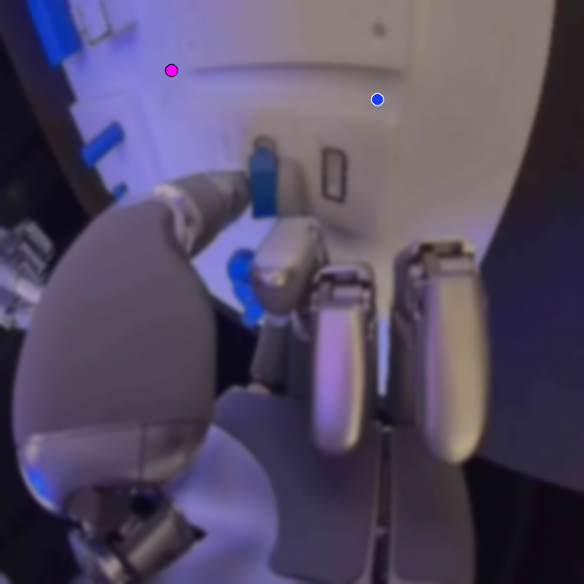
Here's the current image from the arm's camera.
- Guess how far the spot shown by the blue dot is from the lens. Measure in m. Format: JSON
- {"result_m": 0.092}
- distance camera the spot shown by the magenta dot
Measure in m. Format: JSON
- {"result_m": 0.122}
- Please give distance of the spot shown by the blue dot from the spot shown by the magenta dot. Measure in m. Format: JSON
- {"result_m": 0.117}
